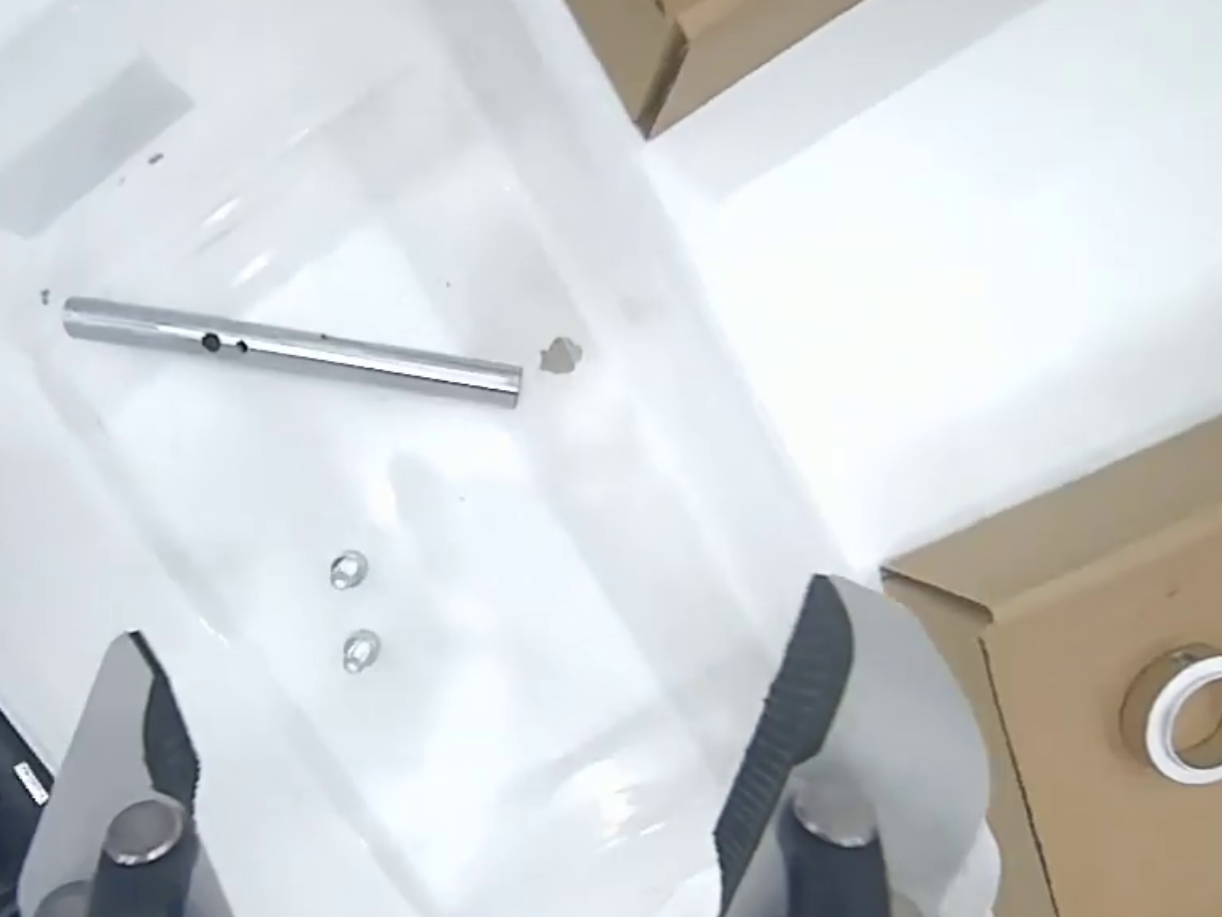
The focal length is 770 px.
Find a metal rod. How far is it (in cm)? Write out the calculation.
Pixel: (92, 320)
Endpoints: (63, 313), (520, 387)
Apparent size = sqrt((520 - 63)^2 + (387 - 313)^2) = 463 px
Real size ≈ 15.9 cm
Distance from the camera = focal length * real size / apparent size = 770 * 15.9 / 463 = 26.4 cm
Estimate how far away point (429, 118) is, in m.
0.248
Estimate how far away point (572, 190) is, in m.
0.251
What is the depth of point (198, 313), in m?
0.263
